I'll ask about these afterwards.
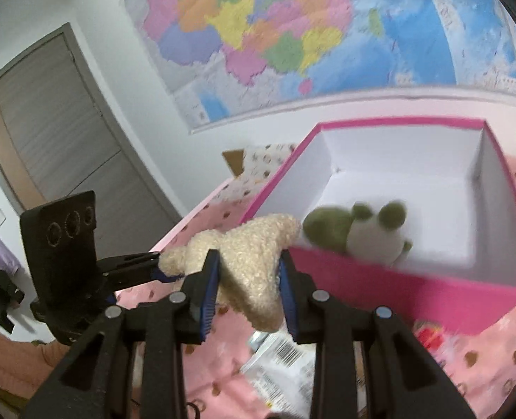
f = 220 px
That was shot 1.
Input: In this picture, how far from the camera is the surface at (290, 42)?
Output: The camera is 294 mm from the surface at (290, 42).
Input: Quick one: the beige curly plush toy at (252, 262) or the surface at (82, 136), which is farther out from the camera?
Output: The surface at (82, 136), by depth.
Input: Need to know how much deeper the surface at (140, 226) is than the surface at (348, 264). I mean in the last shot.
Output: About 1174 mm.
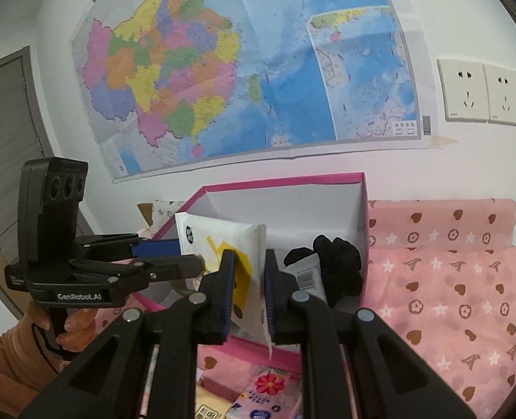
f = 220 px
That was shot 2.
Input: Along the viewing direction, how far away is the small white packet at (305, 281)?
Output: 248 mm from the camera.
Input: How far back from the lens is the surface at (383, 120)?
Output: Estimated at 244 mm.
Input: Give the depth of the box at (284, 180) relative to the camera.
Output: Approximately 327 mm.
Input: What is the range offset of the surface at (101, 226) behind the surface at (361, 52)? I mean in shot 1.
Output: About 886 mm.
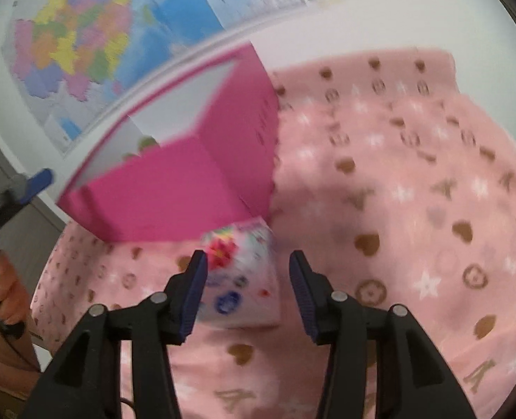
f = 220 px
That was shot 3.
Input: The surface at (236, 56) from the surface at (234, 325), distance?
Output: Best guess: 321 mm.
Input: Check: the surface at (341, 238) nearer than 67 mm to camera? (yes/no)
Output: No
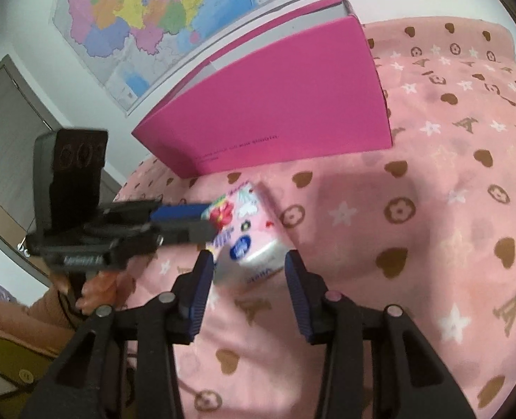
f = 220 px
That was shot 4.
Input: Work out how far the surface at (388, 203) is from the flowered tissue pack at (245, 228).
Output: About 94 mm, straight-line.
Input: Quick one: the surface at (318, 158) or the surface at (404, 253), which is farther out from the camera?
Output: The surface at (318, 158) is deeper.
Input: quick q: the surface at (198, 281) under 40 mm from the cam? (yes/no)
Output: No
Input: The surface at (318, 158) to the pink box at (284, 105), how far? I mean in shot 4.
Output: I get 58 mm.
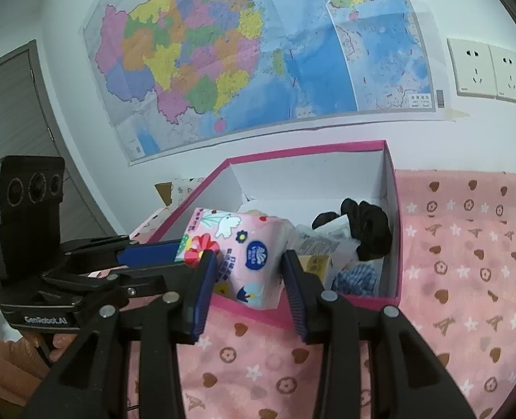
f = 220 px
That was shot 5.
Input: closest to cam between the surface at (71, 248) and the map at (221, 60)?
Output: The surface at (71, 248), by the look of it.
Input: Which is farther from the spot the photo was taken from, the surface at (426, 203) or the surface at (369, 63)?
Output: I think the surface at (426, 203).
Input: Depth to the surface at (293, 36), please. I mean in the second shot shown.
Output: The depth is 225 mm.
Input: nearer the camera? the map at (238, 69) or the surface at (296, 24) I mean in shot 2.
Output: the surface at (296, 24)
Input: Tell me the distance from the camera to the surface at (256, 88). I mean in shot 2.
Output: Estimated at 295 mm.
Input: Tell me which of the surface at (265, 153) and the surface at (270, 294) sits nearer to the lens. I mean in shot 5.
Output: Should be the surface at (270, 294).
